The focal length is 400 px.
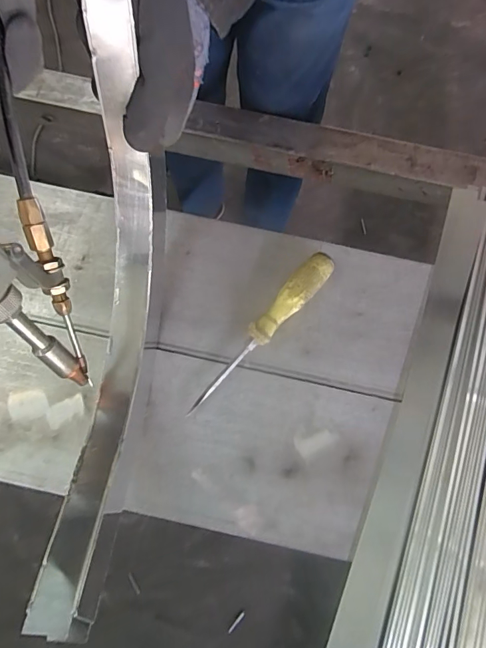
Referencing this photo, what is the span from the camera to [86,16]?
24.2 cm

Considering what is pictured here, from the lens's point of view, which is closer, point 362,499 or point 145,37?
point 145,37

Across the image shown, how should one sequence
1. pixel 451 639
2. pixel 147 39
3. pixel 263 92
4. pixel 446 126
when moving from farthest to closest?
pixel 446 126, pixel 263 92, pixel 451 639, pixel 147 39

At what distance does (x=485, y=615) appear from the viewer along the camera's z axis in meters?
0.345

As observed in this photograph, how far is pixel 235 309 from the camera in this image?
0.420 meters

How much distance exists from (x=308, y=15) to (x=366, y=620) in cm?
63.9

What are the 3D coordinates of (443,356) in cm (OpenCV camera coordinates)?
(20.3, 3.2, 39.6)

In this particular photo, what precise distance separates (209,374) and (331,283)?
159mm

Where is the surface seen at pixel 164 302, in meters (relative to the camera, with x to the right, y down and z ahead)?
(-0.080, -0.023, 0.416)

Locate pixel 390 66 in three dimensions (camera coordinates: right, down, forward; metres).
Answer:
(0.467, -0.815, 1.230)

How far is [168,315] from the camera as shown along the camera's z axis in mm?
415

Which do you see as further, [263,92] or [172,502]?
[263,92]

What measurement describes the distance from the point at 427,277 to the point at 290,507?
27.0cm

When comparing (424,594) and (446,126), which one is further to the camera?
(446,126)

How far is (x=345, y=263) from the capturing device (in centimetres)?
42.5

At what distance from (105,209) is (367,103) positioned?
3.545ft

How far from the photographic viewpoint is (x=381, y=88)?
3.981 feet

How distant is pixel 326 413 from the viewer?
15.44 inches

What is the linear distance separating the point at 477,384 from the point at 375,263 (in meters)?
0.156

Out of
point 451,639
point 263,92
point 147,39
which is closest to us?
point 147,39

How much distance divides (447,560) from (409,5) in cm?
160.3

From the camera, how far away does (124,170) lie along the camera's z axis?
31.2 centimetres

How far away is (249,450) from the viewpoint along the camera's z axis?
1.263ft
